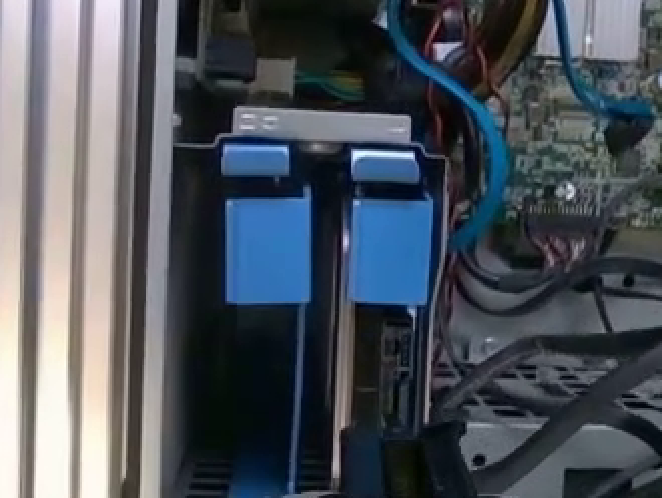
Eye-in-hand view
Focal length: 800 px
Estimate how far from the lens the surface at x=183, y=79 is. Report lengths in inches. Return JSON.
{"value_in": 8.0}
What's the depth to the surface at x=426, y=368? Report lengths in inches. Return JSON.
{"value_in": 8.3}
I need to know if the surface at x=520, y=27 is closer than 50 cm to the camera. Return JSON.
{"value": true}
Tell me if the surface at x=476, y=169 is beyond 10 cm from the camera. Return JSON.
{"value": true}
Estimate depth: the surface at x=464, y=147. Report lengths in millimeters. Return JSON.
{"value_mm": 269}
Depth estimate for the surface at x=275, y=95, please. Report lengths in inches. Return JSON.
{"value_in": 9.8}
